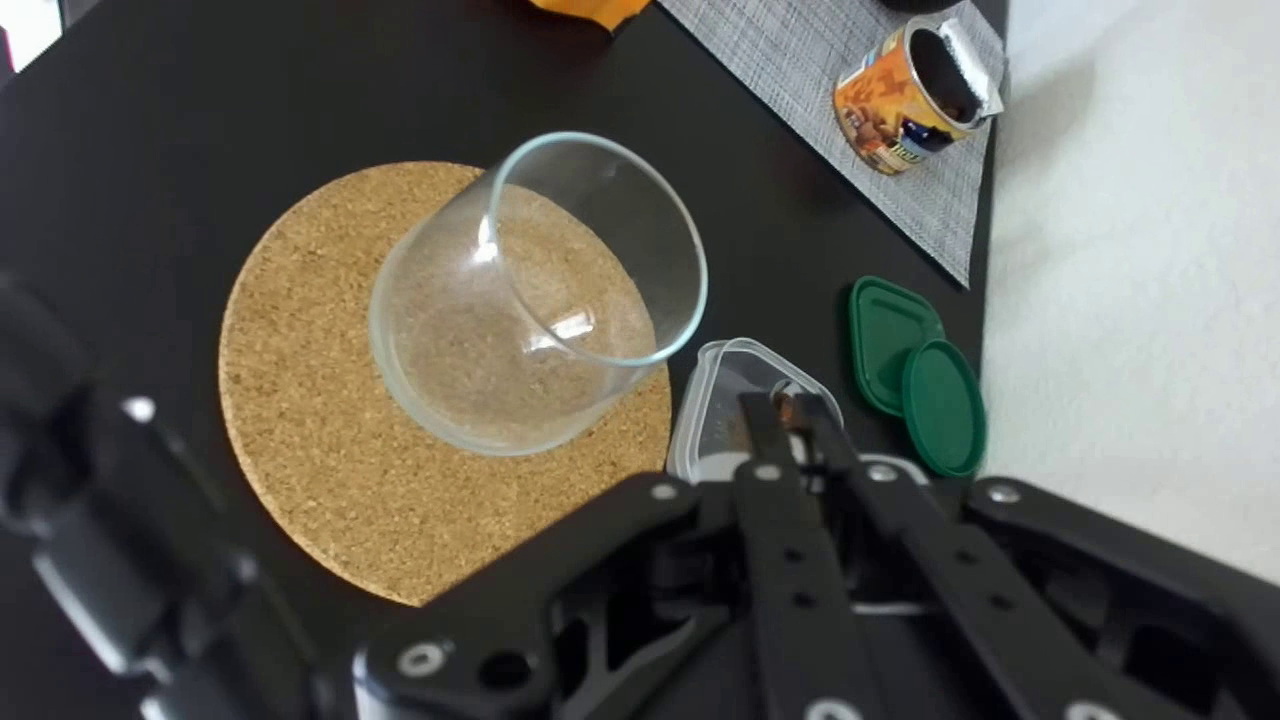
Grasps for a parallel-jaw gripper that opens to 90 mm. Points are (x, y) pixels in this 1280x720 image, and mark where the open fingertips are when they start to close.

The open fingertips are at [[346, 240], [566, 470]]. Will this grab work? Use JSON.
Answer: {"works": false, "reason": "slips"}

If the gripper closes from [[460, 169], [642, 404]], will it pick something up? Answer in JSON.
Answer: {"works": true}

